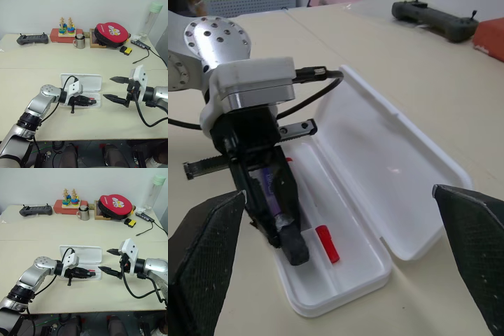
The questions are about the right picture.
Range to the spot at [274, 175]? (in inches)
8.6 in
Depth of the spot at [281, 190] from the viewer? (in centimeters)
21.5 cm
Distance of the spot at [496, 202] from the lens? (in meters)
0.078 m
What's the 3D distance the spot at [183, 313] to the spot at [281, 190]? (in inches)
6.3 in
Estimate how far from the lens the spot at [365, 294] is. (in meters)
0.223 m
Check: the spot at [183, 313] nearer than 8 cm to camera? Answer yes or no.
yes
